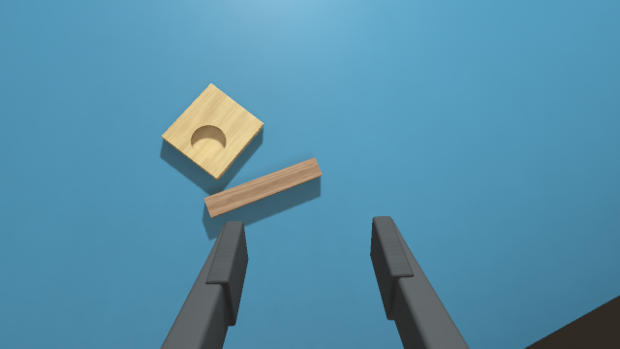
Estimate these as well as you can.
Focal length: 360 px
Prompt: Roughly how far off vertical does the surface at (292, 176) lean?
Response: 90°.

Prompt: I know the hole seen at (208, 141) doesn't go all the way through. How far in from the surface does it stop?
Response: 0.6cm.

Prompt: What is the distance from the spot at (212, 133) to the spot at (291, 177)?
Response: 9.6cm.

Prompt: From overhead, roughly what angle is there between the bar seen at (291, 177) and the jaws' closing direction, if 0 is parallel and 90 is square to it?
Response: 21°.

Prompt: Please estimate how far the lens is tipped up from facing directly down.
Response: 15°.

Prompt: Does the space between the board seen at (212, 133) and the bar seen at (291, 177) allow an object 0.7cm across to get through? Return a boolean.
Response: True

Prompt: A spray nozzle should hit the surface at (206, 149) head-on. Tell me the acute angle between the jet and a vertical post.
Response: 0°.

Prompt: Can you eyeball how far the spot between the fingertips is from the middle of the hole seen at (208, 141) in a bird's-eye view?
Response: 12.9cm.

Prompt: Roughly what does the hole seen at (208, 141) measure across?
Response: 3.6cm.

